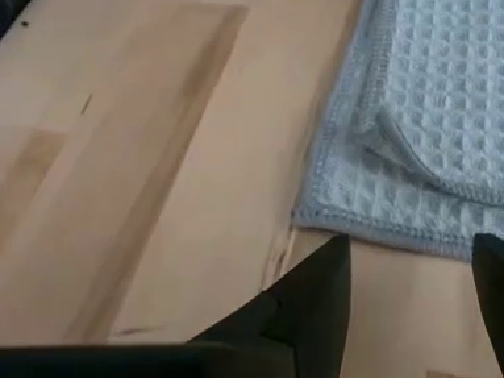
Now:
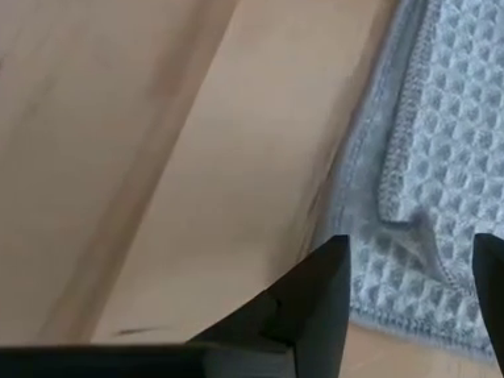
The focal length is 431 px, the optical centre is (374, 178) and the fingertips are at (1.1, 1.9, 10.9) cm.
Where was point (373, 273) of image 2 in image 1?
[364, 189]
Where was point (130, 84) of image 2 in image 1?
[166, 96]
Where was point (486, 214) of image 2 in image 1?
[472, 125]
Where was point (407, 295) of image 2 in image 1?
[403, 208]
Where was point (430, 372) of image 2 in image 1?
[438, 279]
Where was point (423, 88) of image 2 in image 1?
[392, 42]
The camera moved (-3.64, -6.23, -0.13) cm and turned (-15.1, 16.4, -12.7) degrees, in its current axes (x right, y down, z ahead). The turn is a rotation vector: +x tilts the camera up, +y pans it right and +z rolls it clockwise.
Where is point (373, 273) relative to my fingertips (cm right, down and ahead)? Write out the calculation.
Same point in image 1: (364, 189)
Lens distortion: small
Without the rotation = (364, 189) rotated by (15.1, -16.4, 12.7) degrees = (245, 54)
Disparity in y = 54 - 273 = -219 px
Pixels from centre = 54 - 178 = -124 px
Depth = (focal length × move down - pixels from centre × move ahead) / disparity = (431 × (-6.23) - (-124) × (-0.13)) / (-219) = (-2685.13 - 16.12) / (-219) = -2701.25 / (-219) = 12.3 cm
Right of the camera = (x - centre x) × depth / focal length = (373 - 374) × 12.3 / 431 = 0.0 cm
Down from the camera = (y - centre y) × depth / focal length = (273 - 178) × 12.3 / 431 = 2.7 cm
Offset = (right, down, depth) - fingertips = (0.0, 2.7, 12.3) - (1.1, 1.9, 10.9) = (-1.1, 0.8, 1.4) cm
Between the fingers? maybe
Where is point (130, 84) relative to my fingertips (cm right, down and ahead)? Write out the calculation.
Same point in image 1: (166, 96)
Lens distortion: small
Without the rotation = (166, 96) rotated by (15.1, -16.4, 12.7) degrees = (-8, -145)
Disparity in y = -145 - 84 = -229 px
Pixels from centre = -145 - 178 = -323 px
Depth = (focal length × move down - pixels from centre × move ahead) / disparity = (431 × (-6.23) - (-323) × (-0.13)) / (-229) = (-2685.13 - 41.99) / (-229) = -2727.12 / (-229) = 11.9 cm
Right of the camera = (x - centre x) × depth / focal length = (130 - 374) × 11.9 / 431 = -6.7 cm
Down from the camera = (y - centre y) × depth / focal length = (84 - 178) × 11.9 / 431 = -2.6 cm
Offset = (right, down, depth) - fingertips = (-6.7, -2.6, 11.9) - (1.1, 1.9, 10.9) = (-7.8, -4.5, 1.0) cm
Between the fingers? no
